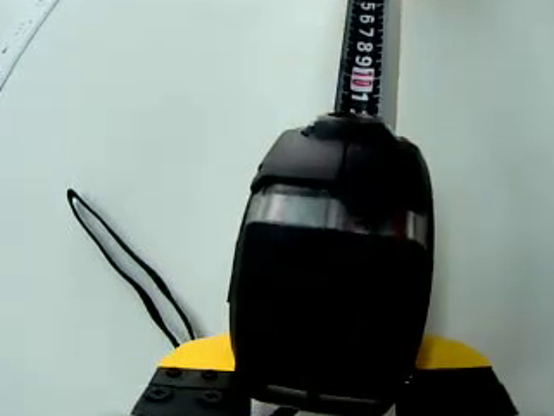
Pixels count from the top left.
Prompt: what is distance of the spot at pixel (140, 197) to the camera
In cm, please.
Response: 18.4 centimeters

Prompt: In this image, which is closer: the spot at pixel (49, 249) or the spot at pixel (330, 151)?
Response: the spot at pixel (330, 151)

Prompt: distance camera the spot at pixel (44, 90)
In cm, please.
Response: 23.4 centimeters

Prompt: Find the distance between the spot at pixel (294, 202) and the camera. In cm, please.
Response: 7.7 centimeters

